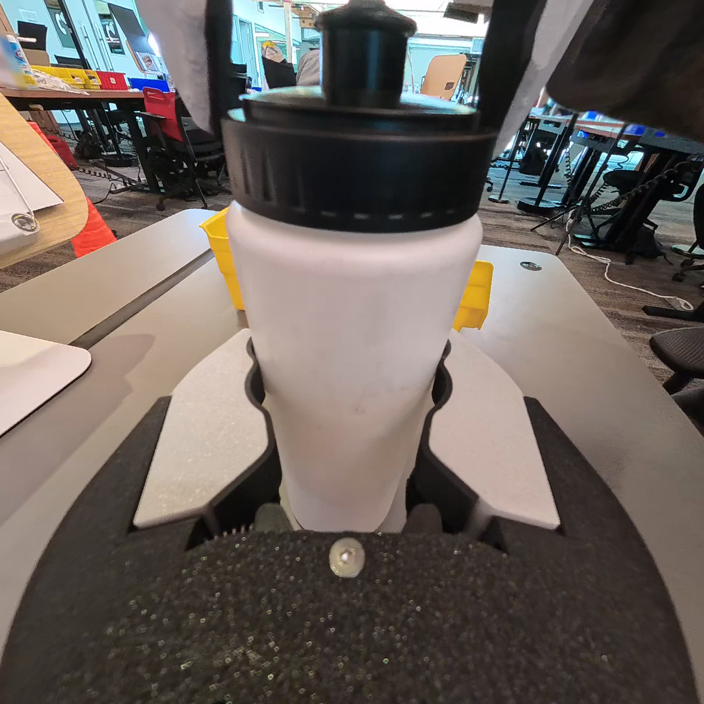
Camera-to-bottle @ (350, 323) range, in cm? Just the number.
7.1
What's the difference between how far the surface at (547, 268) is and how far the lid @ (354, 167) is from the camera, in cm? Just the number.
45.6
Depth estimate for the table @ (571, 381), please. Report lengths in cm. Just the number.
29.9
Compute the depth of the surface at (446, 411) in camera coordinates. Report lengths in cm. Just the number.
8.2
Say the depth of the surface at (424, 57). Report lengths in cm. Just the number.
394.7
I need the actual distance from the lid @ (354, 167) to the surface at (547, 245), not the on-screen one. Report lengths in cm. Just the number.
303.9
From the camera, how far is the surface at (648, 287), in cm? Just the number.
198.8
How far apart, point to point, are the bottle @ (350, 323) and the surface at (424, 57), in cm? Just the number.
560.5
